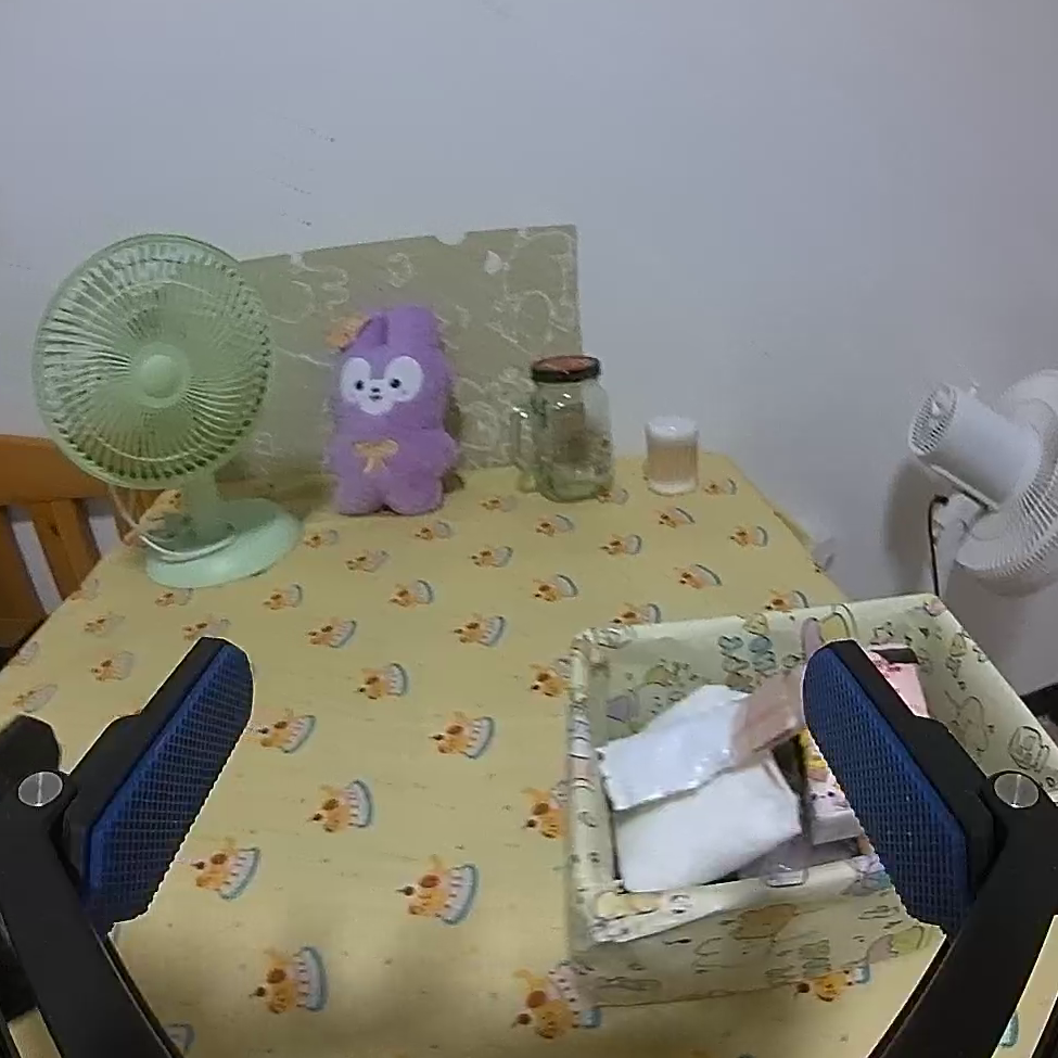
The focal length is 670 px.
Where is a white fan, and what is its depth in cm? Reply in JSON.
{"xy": [1033, 459], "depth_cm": 62.5}
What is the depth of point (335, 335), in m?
0.727
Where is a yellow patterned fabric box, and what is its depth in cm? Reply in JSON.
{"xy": [816, 925], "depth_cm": 17.3}
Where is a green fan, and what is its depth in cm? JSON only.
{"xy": [153, 342], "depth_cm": 47.1}
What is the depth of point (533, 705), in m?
0.407
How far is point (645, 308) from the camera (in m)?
0.757
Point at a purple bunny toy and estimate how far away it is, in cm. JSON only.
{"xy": [389, 455], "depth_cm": 67.8}
